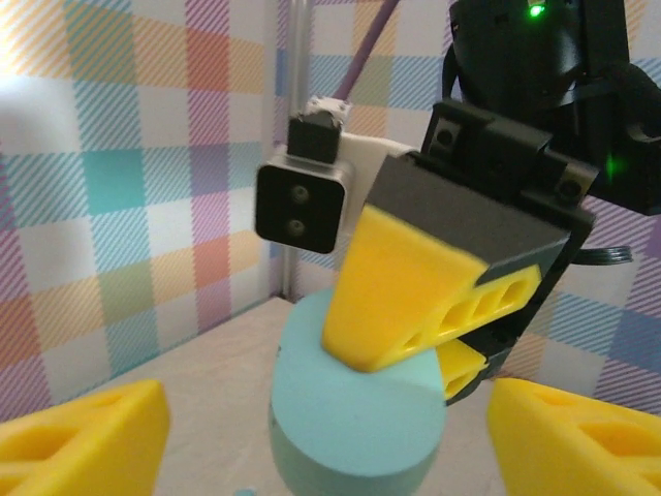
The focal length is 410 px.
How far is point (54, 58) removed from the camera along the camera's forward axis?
478 mm

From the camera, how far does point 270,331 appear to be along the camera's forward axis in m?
0.79

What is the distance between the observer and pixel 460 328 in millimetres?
102

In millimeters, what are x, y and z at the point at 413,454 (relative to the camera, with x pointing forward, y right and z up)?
(82, 18, -41)

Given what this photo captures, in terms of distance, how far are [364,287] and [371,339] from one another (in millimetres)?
12

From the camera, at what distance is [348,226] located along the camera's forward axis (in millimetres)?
186

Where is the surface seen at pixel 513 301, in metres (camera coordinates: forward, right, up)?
(0.114, 0.053, -0.015)

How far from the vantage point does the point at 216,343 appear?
733 mm

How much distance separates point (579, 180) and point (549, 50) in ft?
0.27

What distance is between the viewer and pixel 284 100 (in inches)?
32.65

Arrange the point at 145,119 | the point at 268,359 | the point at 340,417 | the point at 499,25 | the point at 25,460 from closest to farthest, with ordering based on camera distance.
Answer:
the point at 25,460, the point at 340,417, the point at 499,25, the point at 145,119, the point at 268,359

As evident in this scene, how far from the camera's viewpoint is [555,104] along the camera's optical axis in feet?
0.59

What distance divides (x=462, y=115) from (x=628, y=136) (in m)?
0.10

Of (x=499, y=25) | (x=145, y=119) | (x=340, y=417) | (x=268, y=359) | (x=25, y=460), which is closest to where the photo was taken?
(x=25, y=460)

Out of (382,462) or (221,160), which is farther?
(221,160)

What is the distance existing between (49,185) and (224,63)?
0.35 metres

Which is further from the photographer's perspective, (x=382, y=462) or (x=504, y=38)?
(x=504, y=38)

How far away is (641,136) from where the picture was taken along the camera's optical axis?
0.18 metres

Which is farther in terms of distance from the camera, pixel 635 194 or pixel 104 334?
pixel 104 334

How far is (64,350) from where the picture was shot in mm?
571

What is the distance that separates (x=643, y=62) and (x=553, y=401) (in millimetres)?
654

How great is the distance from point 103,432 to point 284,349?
41 millimetres

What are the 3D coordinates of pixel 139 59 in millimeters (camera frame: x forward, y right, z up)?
(563, -259, 266)
